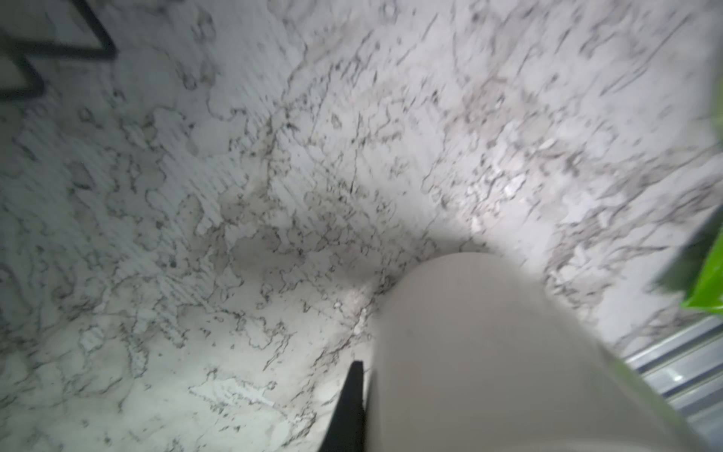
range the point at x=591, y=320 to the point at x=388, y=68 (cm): 15.8
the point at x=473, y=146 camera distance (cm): 10.7
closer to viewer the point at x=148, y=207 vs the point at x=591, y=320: point at x=148, y=207
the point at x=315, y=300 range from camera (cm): 12.6
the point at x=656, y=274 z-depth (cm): 13.0
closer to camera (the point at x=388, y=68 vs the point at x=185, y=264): point at x=388, y=68
